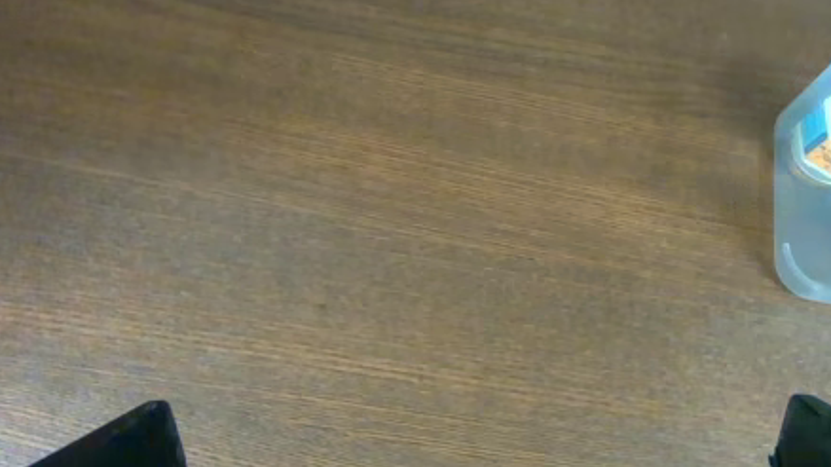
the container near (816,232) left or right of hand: Right.
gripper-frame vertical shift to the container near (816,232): 6.9 cm down.
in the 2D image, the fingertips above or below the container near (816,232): Below.
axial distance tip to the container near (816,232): 19.9 cm.
